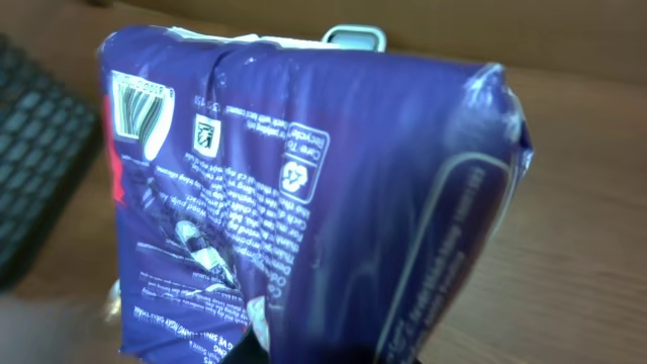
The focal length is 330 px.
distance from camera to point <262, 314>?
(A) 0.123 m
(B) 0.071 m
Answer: (B) 0.071 m
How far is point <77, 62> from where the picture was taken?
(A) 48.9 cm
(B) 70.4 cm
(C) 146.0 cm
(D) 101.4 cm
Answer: (B) 70.4 cm
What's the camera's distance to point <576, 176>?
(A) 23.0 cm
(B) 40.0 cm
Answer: (B) 40.0 cm
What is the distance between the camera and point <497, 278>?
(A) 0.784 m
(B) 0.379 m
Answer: (B) 0.379 m
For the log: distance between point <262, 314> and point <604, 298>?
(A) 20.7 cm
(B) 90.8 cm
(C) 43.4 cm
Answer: (C) 43.4 cm
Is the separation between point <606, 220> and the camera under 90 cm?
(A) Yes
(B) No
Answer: (A) Yes
